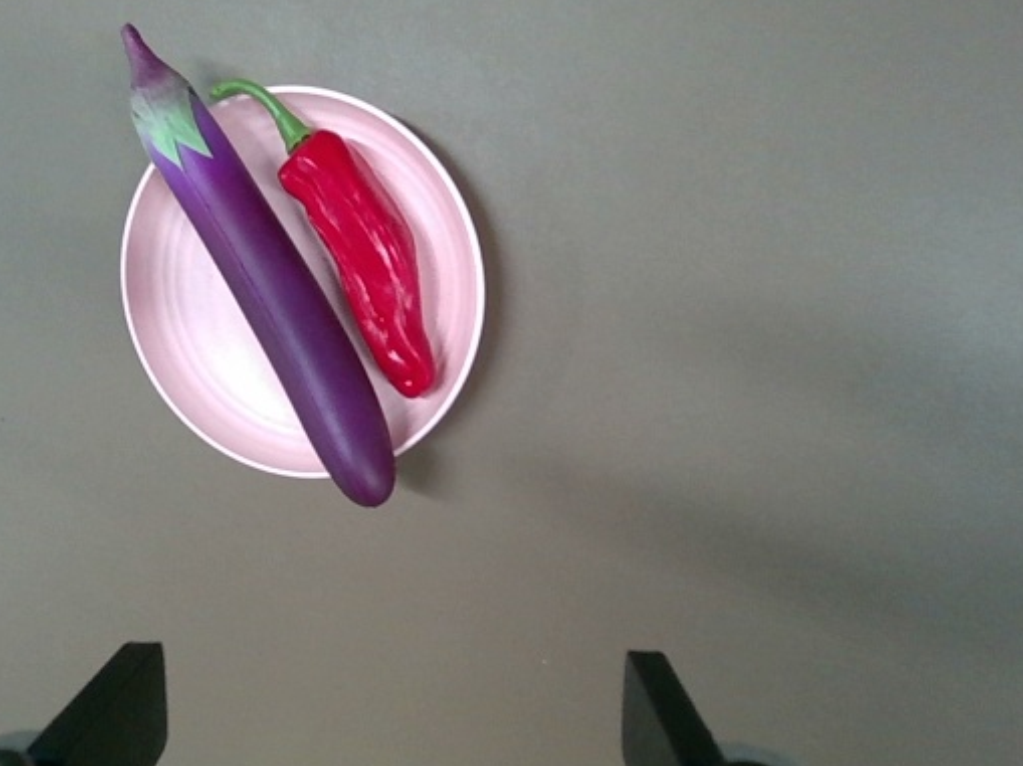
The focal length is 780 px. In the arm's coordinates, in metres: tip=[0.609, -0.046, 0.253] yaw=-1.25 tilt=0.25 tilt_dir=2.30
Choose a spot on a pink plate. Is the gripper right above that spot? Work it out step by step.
Pink plate: pixel (195, 383)
Going straight down, the gripper lands at: (535, 429)
Gap right in the picture ≈ -0.187 m
Gap up in the picture ≈ 0.023 m
Picture right, in the arm's axes = (cos(yaw), sin(yaw)) = (cos(-1.25), sin(-1.25)) = (0.315, -0.949)
Picture up, in the arm's axes = (-sin(yaw), cos(yaw)) = (0.949, 0.315)
Move = gap right × picture right + gap up × picture up = -0.187 × (0.315, -0.949) + 0.023 × (0.949, 0.315) = (-0.037, 0.185) m
Target = tip + move = (0.609, -0.046) + (-0.037, 0.185) = (0.572, 0.139) m
Distance to move = √((-0.037)² + 0.185²) = 0.189 m
Lined up (within 0.02 m)? 0.189 ≥ 0.02, so no
